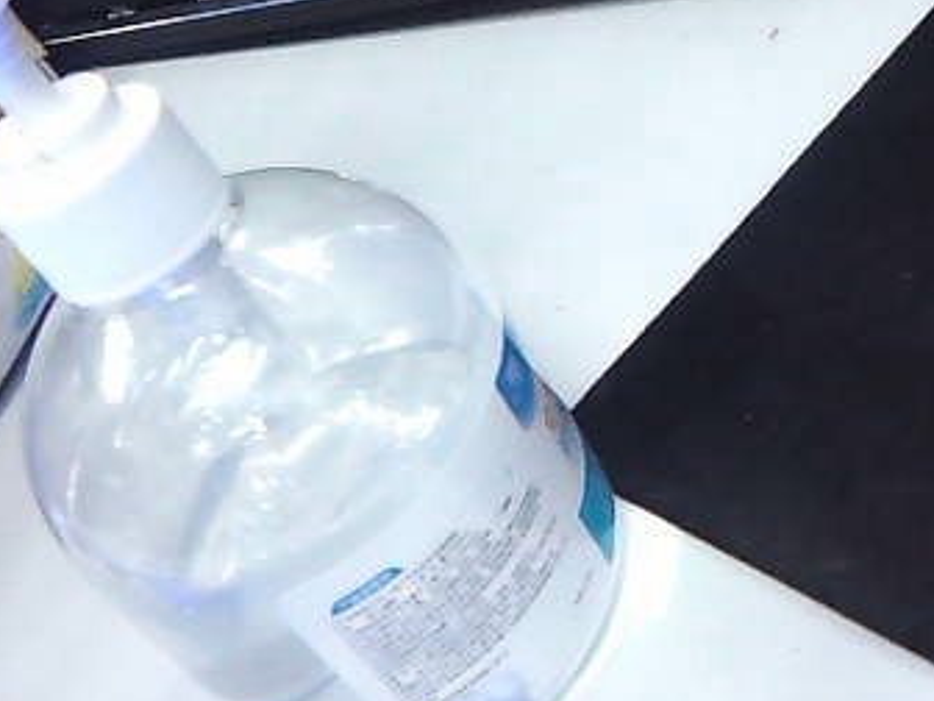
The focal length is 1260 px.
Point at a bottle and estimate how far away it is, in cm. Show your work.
Location: (298, 449)
Endpoints: (25, 439), (377, 190)
Apparent size = √((377 − 25)² + (439 − 190)²) = 431 px
Physical size ≈ 6.9 cm
Depth = focal length × physical size ÷ apparent size = 1260 × 6.9 ÷ 431 = 20.2 cm
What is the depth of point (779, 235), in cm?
30.5
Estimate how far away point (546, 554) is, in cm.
22.1
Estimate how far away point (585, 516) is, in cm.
23.5
